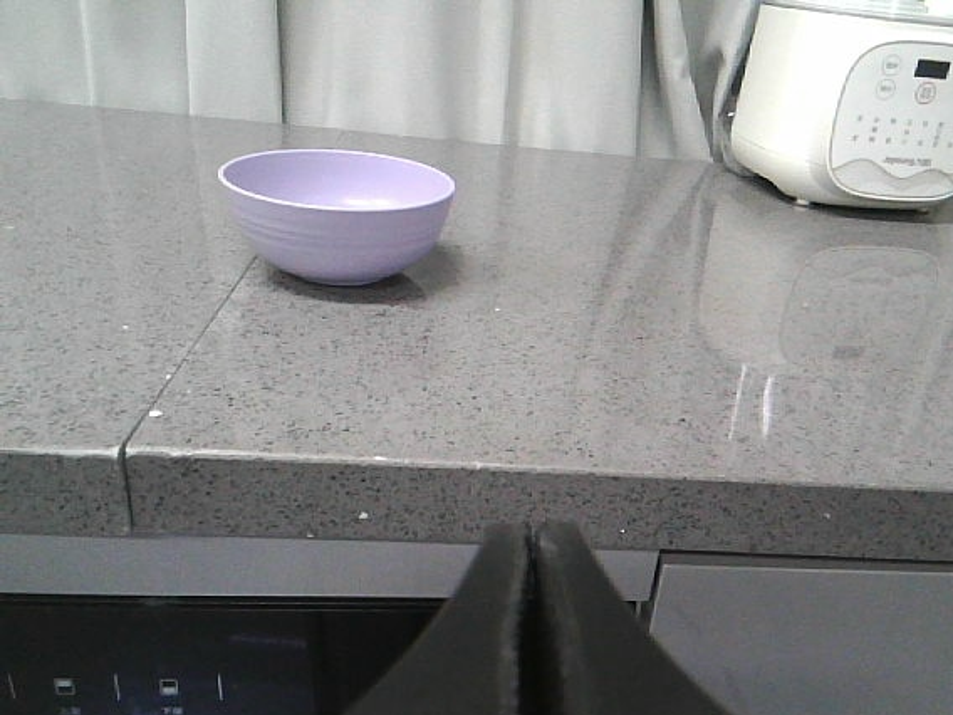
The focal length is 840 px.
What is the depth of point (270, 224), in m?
0.447
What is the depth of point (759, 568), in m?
0.392
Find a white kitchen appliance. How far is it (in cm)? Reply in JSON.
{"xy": [866, 108], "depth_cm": 71.4}
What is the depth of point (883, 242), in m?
0.705
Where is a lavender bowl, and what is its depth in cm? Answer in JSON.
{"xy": [333, 217], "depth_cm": 43.8}
